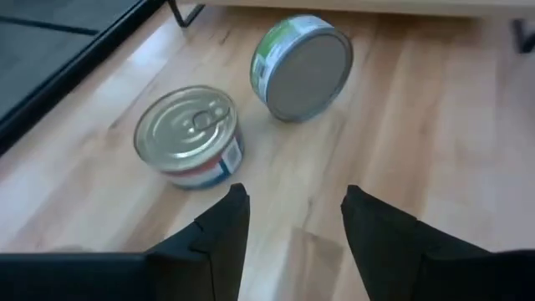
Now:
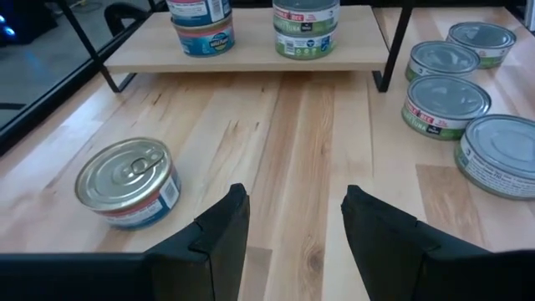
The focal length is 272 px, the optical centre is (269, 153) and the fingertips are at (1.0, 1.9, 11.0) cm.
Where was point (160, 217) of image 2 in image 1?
[219, 182]
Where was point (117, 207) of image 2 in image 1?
[174, 168]
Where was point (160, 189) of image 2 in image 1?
[222, 152]
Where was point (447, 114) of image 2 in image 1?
out of view
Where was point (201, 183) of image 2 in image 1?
[267, 150]
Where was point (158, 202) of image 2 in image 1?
[219, 166]
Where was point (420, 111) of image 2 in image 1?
out of view
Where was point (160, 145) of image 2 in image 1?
[225, 98]
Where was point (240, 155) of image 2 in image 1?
[316, 120]
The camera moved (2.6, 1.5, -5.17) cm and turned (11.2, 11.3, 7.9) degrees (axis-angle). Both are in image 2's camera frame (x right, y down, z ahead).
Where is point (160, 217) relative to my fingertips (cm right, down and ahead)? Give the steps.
Match in image 1: (219, 182)
Lens distortion: small
Corrected for the turn = (219, 182) rotated by (-11.2, -11.3, -7.9) degrees = (166, 252)
Parallax in y = 252 - 217 = 35 px
Pixels from centre = 252 - 153 = 99 px
Depth = (focal length * move down - pixels from centre * move ahead) / parallax = (272 * 1.5 - 99 * (-5.17)) / 35 = (408 - (-511.83)) / 35 = 919.83 / 35 = 26.3 cm
Right of the camera: about -10.7 cm
Down from the camera: about 6.3 cm
Offset = (right, down, depth) - fingertips = (-10.7, 6.3, 26.3) - (1.0, 1.9, 11.0) = (-11.7, 4.4, 15.3) cm
Would closing now pinch that exact spot? no
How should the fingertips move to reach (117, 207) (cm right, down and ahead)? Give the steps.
Match in image 1: (174, 168)
Lens distortion: small
Corrected for the turn = (174, 168) rotated by (-11.2, -11.3, -7.9) degrees = (111, 246)
Parallax in y = 246 - 207 = 39 px
Pixels from centre = 246 - 153 = 93 px
Depth = (focal length * move down - pixels from centre * move ahead) / parallax = (272 * 1.5 - 93 * (-5.17)) / 39 = (408 - (-480.81)) / 39 = 888.81 / 39 = 22.8 cm
Right of the camera: about -12.9 cm
Down from the camera: about 4.6 cm
Offset = (right, down, depth) - fingertips = (-12.9, 4.6, 22.8) - (1.0, 1.9, 11.0) = (-13.9, 2.7, 11.8) cm
Would closing now pinch that exact spot? no
